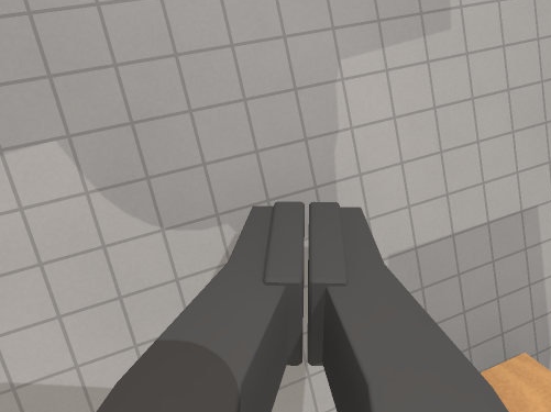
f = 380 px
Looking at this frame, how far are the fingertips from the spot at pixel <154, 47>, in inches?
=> approx. 2 in
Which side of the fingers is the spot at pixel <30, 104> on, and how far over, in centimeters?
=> left by 5 cm
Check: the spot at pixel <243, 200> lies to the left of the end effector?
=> yes
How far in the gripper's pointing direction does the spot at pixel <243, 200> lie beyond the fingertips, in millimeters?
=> approx. 9 mm
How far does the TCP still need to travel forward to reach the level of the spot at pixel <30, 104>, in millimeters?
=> approx. 5 mm
